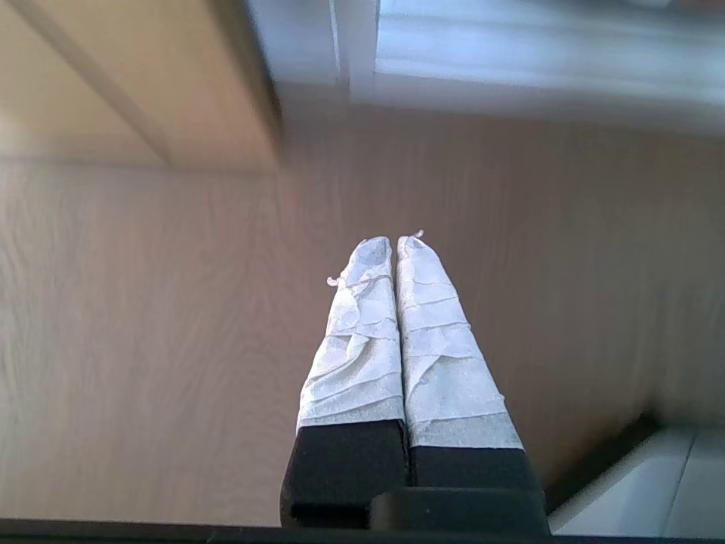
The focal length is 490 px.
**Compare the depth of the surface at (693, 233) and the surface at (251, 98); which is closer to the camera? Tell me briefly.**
Pretty sure it's the surface at (251, 98).

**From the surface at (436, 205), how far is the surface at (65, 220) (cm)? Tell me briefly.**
Around 54.1 cm, point to point.

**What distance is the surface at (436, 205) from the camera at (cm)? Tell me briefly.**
Approximately 70.1 cm.

